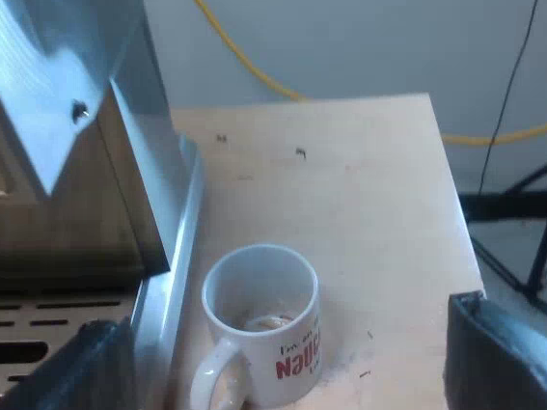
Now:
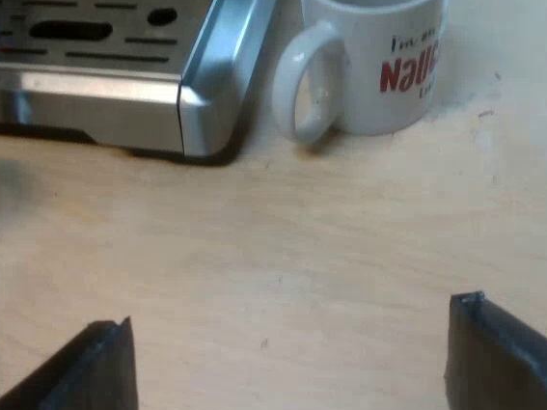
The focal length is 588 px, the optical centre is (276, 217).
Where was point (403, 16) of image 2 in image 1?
[286, 333]
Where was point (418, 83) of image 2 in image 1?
[307, 365]
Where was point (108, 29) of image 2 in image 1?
[44, 348]
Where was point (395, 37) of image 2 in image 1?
[282, 346]
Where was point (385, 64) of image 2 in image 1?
[278, 362]
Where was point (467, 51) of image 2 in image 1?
[343, 314]
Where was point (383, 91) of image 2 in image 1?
[280, 377]
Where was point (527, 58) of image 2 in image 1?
[390, 316]
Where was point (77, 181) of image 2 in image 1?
out of view
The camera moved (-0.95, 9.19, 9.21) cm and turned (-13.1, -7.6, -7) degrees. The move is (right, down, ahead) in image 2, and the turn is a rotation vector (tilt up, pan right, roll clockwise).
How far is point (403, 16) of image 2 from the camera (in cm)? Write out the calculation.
Match in image 1: (286, 333)
Lens distortion: small
Without the rotation = (286, 333) rotated by (13.1, 7.6, 7) degrees = (358, 203)
Shift in y = 203 - 16 = 187 px
Pixels from centre = 203 - 217 = -14 px
Depth = (focal length * move down - pixels from centre * move ahead) / shift = (588 * 9.19 - (-14) * 9.21) / 187 = (5403.72 - (-128.94)) / 187 = 5532.66 / 187 = 29.6 cm
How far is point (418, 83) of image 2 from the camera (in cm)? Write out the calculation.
Match in image 1: (307, 365)
Lens distortion: small
Without the rotation = (307, 365) rotated by (13.1, 7.6, 7) degrees = (374, 236)
Shift in y = 236 - 83 = 153 px
Pixels from centre = 236 - 217 = 19 px
Depth = (focal length * move down - pixels from centre * move ahead) / shift = (588 * 9.19 - 19 * 9.21) / 153 = (5403.72 - 174.99) / 153 = 5228.73 / 153 = 34.2 cm
